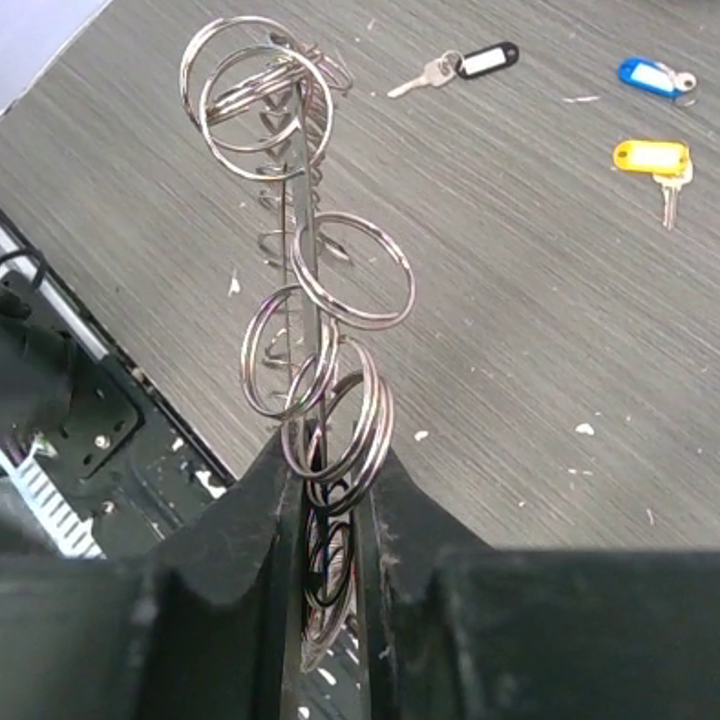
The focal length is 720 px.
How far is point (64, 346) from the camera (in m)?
0.56
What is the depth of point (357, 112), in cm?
57.0
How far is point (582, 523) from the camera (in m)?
0.45
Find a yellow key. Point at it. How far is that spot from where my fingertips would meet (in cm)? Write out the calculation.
Where the fingertips would meet: pixel (330, 441), depth: about 14.9 cm
Yellow key: pixel (636, 156), depth: about 48.9 cm
Ahead = object depth - fingertip depth = 48.9 - 14.9 = 34.0 cm
Right of the fingertips: about 20.5 cm
Down from the fingertips: about -15.4 cm
Distance = sqrt(ahead^2 + right^2 + down^2) = sqrt(34.0^2 + 20.5^2 + (-15.4)^2) = 42.6 cm
